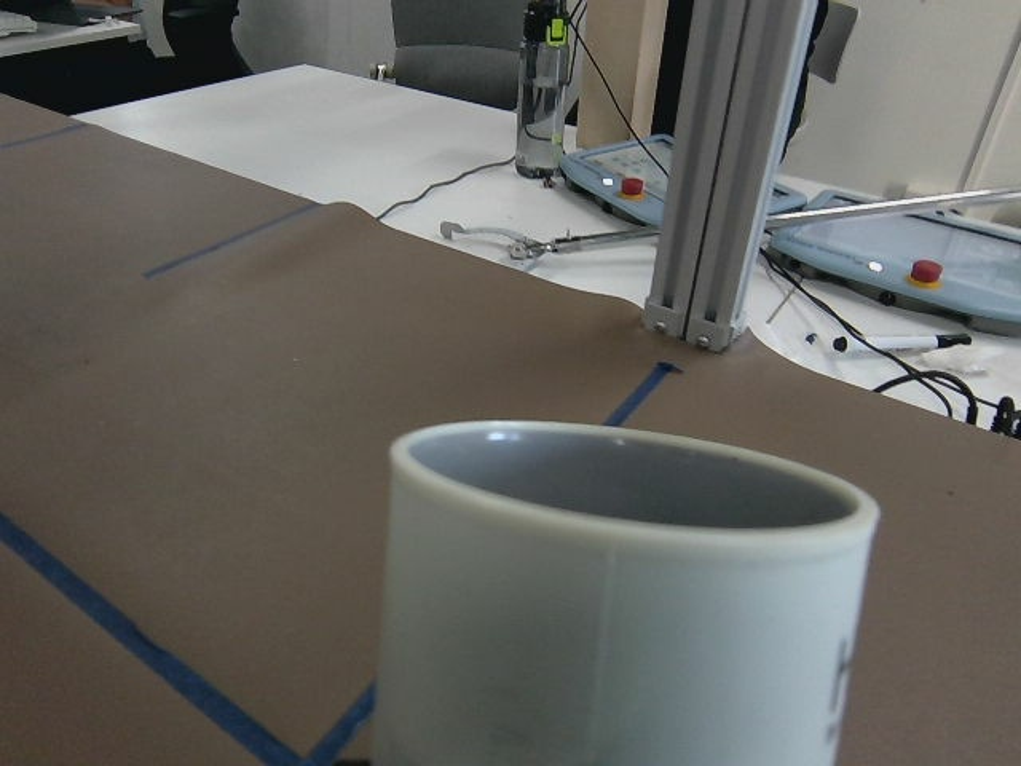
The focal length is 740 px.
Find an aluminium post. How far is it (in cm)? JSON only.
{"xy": [718, 161], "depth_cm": 45.5}
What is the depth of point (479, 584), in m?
0.113
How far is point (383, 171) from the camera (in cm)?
110.7
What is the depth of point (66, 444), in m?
0.433
